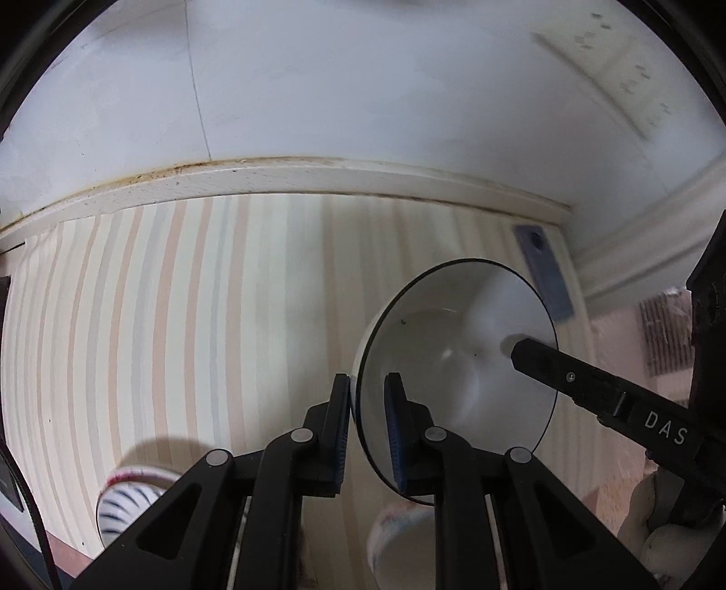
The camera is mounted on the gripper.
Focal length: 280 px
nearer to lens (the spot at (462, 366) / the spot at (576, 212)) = The spot at (462, 366)
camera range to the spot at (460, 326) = 16 cm
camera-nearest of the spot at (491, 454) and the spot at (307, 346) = The spot at (491, 454)
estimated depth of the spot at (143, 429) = 19 cm
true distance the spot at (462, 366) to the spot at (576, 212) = 46 cm
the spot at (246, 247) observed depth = 26 cm
